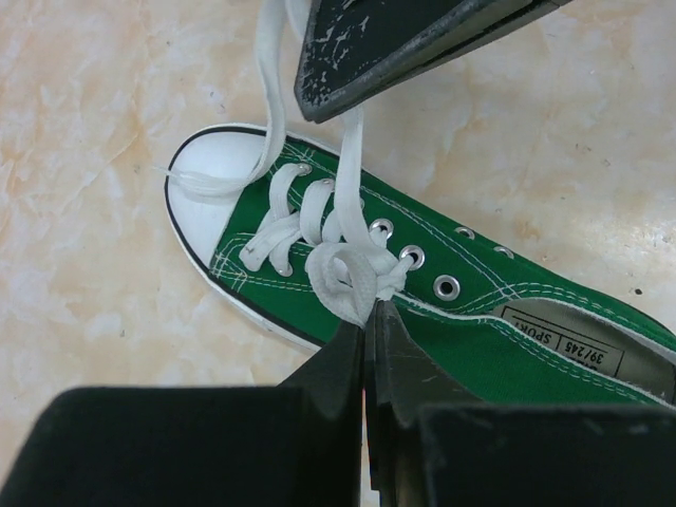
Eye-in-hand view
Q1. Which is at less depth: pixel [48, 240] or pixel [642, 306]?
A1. pixel [642, 306]

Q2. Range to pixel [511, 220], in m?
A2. ~0.218 m

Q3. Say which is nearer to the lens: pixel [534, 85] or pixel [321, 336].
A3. pixel [321, 336]

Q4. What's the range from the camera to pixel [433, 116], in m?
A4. ~0.241 m

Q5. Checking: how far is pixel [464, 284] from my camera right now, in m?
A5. ~0.155 m

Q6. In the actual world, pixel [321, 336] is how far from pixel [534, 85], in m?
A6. ~0.167 m

